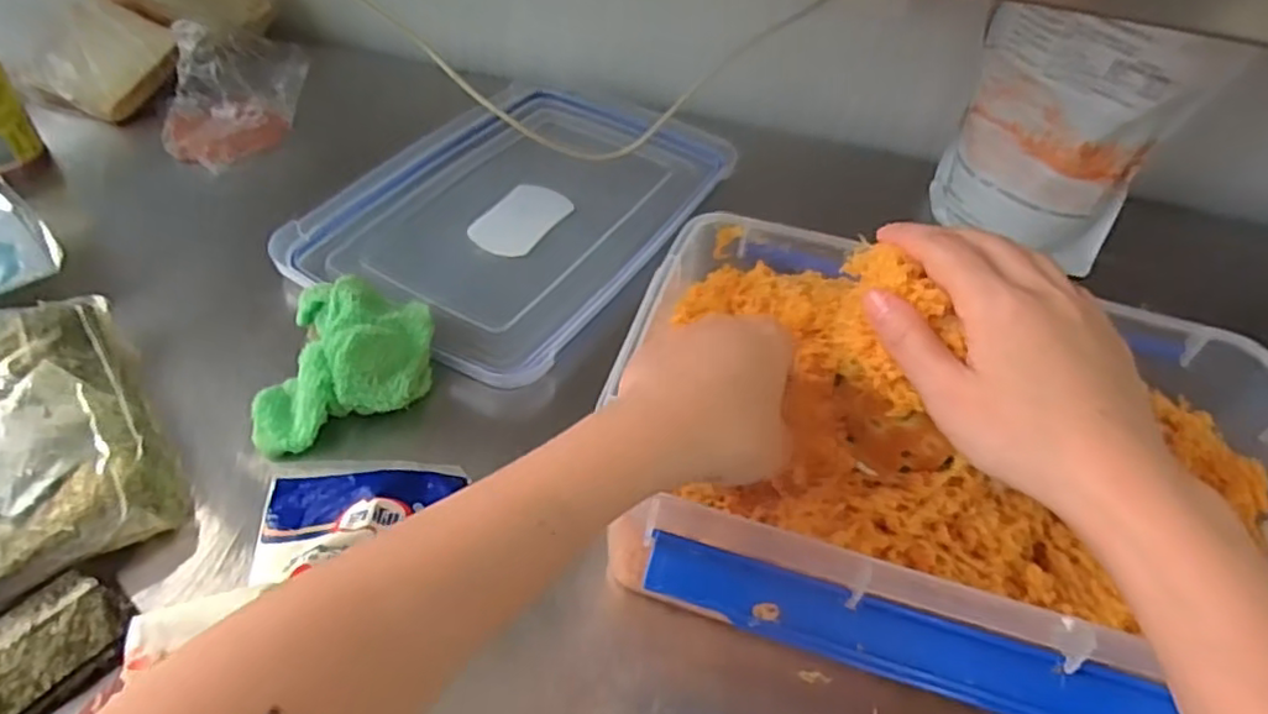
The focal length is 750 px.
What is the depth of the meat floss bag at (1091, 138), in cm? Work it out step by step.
Opposite edges: (1150, 24), (1064, 272)
Actual size ≈ 20.9 cm
Apparent size = √((1150 - 1064)² + (272 - 24)²) = 262 px
Depth = focal length × actual size / apparent size = 750 × 20.9 / 262 = 59.8 cm
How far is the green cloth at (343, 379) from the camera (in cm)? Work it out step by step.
Opposite edges: (255, 395), (425, 395)
Actual size ≈ 10.9 cm
Apparent size = 425 - 255 = 170 px
Depth = focal length × actual size / apparent size = 750 × 10.9 / 170 = 48.1 cm
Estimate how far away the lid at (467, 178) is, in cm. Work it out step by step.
Opposite edges: (270, 258), (735, 152)
Actual size ≈ 41.0 cm
Apparent size = √((735 - 270)² + (258 - 152)²) = 477 px
Depth = focal length × actual size / apparent size = 750 × 41.0 / 477 = 64.5 cm
